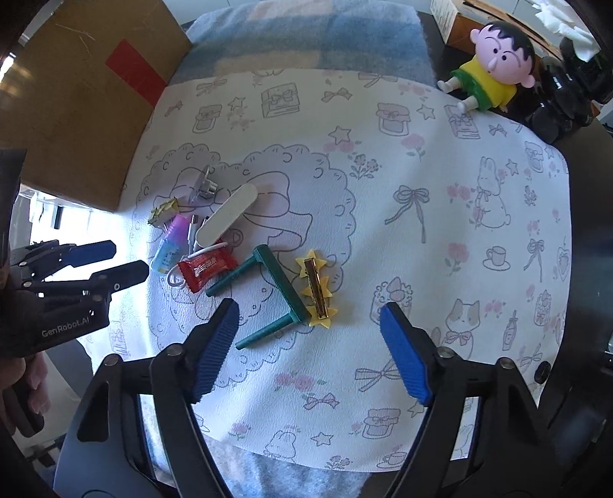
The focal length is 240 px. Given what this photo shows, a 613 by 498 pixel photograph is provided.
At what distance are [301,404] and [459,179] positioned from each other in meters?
0.239

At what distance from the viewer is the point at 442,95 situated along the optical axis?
0.596ft

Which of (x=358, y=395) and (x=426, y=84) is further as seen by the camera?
(x=426, y=84)

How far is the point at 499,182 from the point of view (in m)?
0.169

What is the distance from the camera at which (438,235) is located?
0.553 feet

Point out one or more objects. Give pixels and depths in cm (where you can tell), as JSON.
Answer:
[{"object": "green bracket", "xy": [285, 291], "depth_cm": 16.8}, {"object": "black vase", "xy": [566, 100]}, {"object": "blue plaid blanket", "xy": [306, 41], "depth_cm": 21.0}, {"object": "yellow star hair clip", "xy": [315, 293], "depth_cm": 16.8}, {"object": "cartoon doll", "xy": [487, 72]}]

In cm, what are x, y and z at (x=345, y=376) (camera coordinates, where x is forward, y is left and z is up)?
(16.3, -3.0, -10.7)

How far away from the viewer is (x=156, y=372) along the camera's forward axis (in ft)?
0.188

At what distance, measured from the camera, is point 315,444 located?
0.156m

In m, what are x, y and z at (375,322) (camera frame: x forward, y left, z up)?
(0.166, -0.051, -0.061)

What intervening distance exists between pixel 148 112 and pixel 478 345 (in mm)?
447

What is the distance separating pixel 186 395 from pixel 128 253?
8.57 inches

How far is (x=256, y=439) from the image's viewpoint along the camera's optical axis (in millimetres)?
163

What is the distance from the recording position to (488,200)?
16.9 cm

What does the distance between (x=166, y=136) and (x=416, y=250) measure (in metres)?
0.278

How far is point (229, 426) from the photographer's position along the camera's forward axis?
167mm
